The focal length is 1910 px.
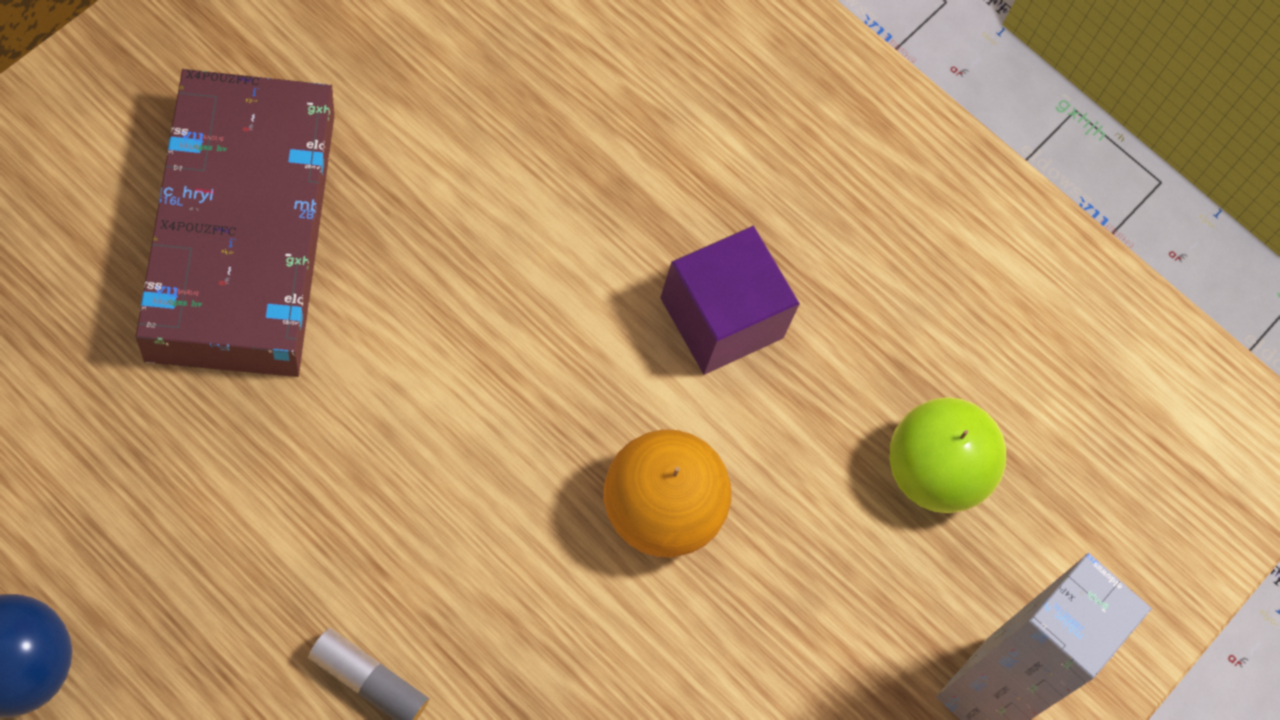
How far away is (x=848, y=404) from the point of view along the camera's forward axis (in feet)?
3.884

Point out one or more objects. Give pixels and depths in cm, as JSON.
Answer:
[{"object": "block", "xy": [728, 299], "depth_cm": 113.8}, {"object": "battery", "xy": [367, 677], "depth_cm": 106.7}]

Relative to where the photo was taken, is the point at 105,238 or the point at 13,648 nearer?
the point at 13,648

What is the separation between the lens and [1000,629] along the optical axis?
1.093 m

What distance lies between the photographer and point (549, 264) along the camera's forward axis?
3.926 ft

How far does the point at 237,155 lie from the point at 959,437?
0.465m

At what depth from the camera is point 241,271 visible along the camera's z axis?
3.699ft

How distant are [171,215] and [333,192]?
0.356 ft

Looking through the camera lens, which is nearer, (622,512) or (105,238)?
(622,512)

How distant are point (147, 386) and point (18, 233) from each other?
130 millimetres

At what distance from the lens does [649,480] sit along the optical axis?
108.0cm

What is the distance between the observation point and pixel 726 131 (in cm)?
124.6

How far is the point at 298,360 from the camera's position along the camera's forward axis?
113.7cm

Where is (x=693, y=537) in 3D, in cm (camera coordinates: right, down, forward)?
(3.1, 10.1, 108.8)

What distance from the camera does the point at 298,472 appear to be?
3.702ft

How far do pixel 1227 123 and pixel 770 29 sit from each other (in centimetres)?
108.6

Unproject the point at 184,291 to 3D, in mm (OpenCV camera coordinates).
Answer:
(-267, -40, 1119)

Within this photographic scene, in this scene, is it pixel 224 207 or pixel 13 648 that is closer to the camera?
pixel 13 648
